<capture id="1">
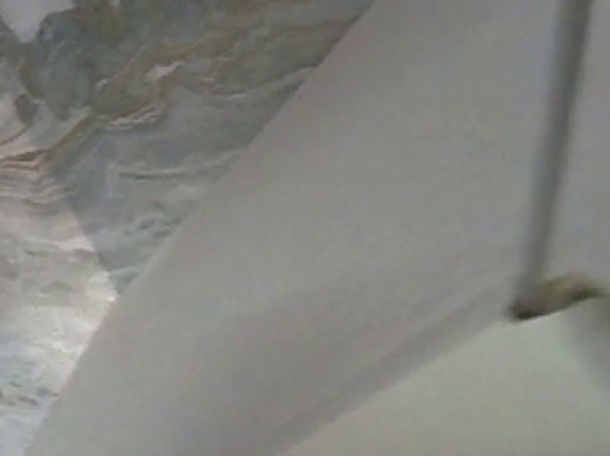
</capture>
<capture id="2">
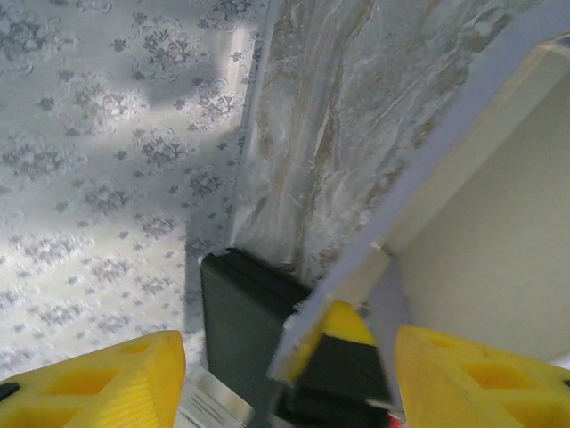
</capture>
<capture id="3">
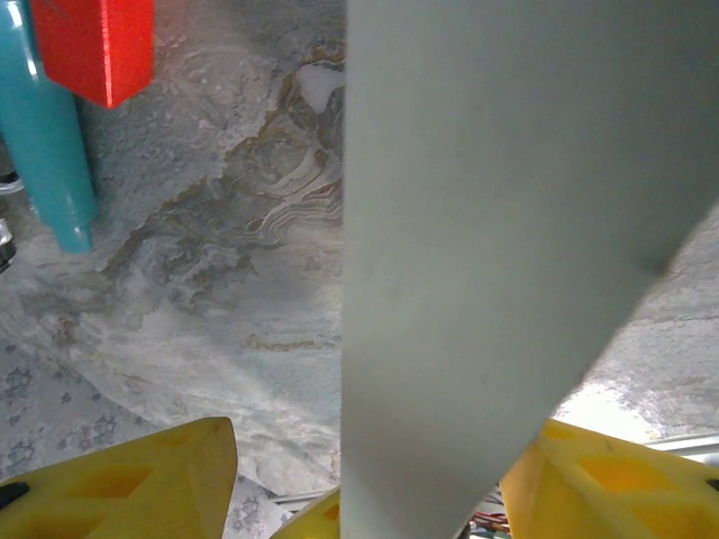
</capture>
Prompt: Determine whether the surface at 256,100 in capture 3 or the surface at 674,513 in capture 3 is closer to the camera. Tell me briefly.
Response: Closer: the surface at 674,513 in capture 3

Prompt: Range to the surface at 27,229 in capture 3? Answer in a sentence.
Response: The depth is 12.6 inches.

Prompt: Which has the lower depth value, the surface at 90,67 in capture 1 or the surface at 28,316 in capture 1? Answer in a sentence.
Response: The surface at 90,67 in capture 1 is nearer the lens.

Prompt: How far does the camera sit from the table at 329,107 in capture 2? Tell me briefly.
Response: Around 13.0 inches.

